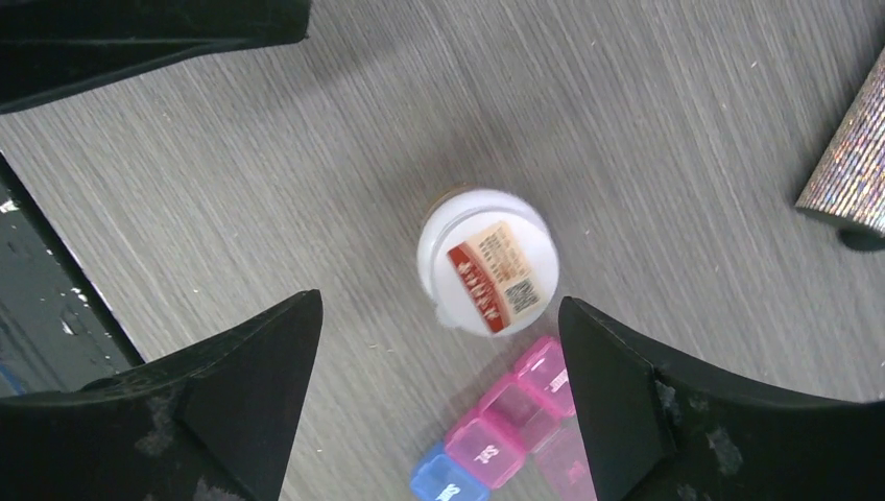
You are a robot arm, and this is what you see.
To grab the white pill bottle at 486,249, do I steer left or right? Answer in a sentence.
In this image, the white pill bottle at 486,249 sits on the gripper's right.
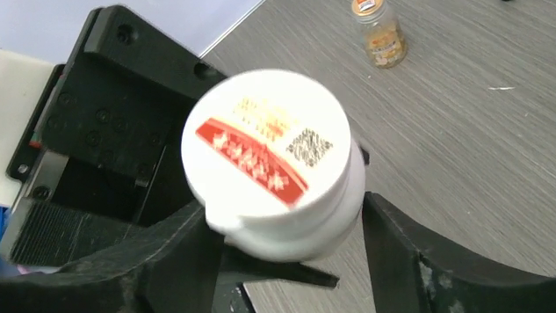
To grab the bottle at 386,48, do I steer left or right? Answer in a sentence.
In this image, the bottle at 386,48 sits on the gripper's right.
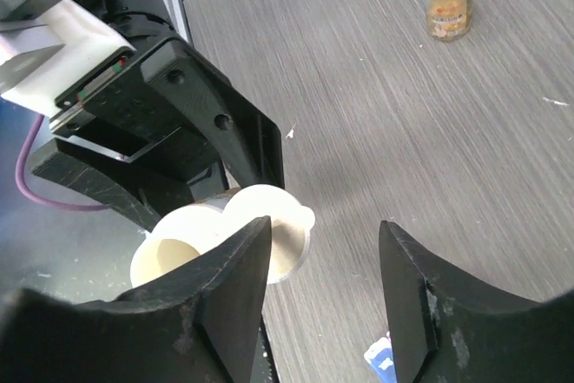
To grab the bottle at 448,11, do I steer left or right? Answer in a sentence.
In this image, the bottle at 448,11 sits on the gripper's right.
